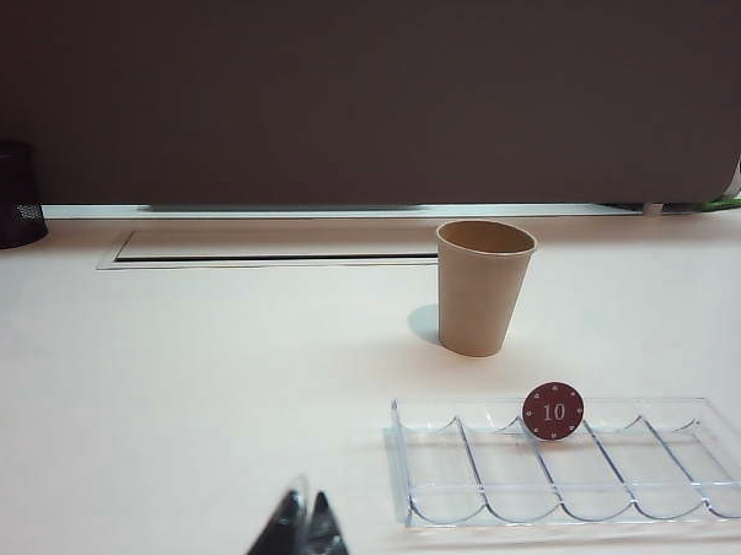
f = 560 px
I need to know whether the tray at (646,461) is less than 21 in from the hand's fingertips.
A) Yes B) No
A
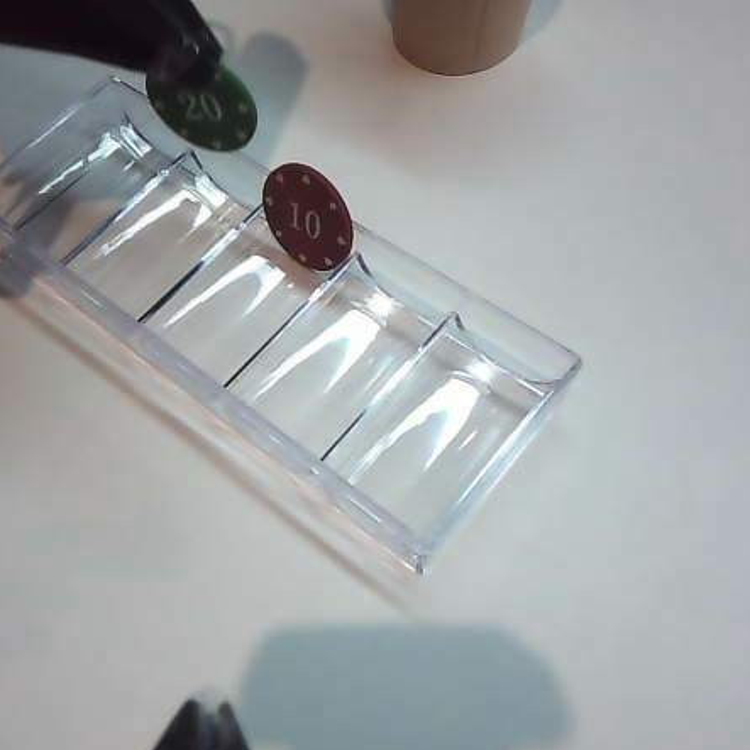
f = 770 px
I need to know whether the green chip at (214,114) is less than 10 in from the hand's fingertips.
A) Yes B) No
A
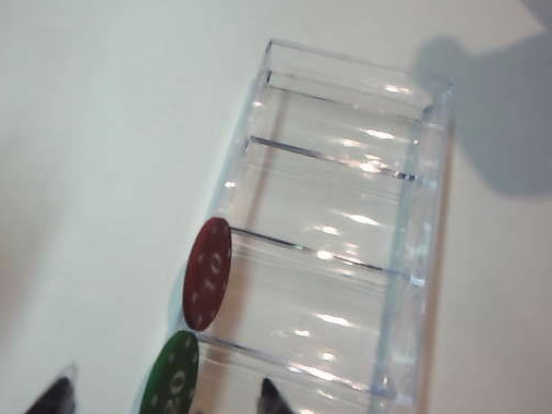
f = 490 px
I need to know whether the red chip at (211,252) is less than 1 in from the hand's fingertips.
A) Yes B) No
B
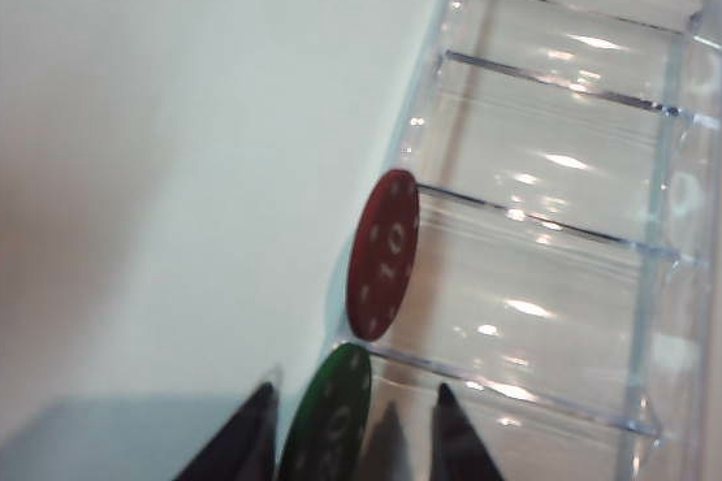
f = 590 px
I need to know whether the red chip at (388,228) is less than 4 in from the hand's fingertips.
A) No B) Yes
B
